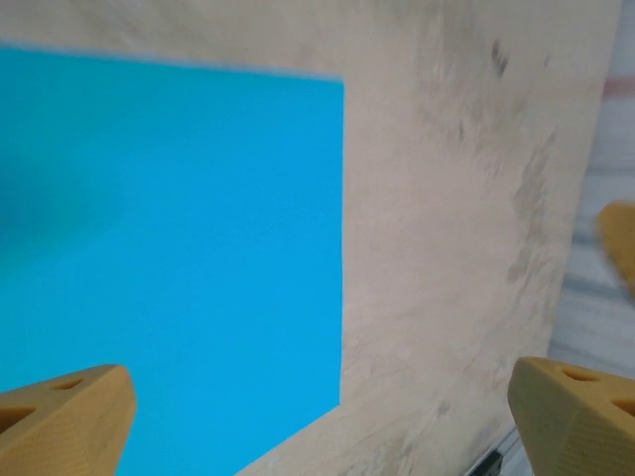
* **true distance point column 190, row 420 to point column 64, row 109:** 13.7 cm.
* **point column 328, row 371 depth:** 23.6 cm.
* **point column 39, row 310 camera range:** 12.6 cm.
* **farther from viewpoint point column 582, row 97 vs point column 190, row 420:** Point column 582, row 97.
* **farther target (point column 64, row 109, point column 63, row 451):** Point column 64, row 109.
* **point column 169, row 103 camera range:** 14.0 cm.
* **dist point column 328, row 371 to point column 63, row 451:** 18.0 cm.
